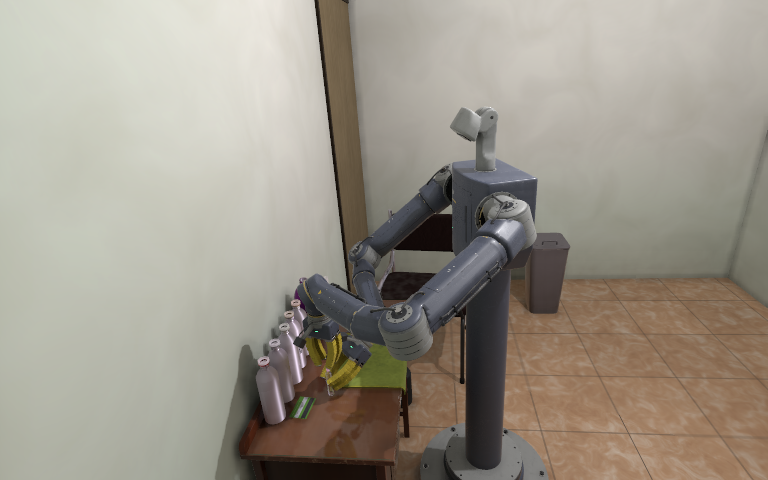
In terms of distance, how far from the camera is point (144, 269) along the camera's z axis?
832mm

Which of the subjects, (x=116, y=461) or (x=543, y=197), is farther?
(x=543, y=197)

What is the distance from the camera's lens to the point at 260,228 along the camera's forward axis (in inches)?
54.30

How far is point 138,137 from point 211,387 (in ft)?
2.00

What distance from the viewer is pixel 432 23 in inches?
111.01

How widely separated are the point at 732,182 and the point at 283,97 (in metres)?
3.13

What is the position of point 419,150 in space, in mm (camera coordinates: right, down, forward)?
(258, -651, 3154)

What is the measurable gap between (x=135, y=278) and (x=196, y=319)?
231mm

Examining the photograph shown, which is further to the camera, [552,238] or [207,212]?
[552,238]

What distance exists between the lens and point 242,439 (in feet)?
3.89

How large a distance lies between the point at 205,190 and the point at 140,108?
0.26m

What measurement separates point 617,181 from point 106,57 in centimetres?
317.9

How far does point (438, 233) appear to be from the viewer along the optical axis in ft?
8.48

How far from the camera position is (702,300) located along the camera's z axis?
3.03m

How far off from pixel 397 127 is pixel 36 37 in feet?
8.56

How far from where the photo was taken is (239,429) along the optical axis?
120.7 centimetres

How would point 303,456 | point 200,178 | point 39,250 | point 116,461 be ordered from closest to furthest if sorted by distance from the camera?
point 39,250 → point 116,461 → point 200,178 → point 303,456

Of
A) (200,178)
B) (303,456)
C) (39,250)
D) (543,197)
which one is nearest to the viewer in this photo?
(39,250)

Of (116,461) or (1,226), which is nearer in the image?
(1,226)

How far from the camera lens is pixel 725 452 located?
192.3cm

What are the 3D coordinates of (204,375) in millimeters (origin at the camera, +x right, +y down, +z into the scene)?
(-428, 323, 1034)

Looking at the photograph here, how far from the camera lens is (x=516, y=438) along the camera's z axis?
201.3 cm

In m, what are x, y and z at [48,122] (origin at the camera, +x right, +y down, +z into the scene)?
(-0.489, -0.171, 0.632)
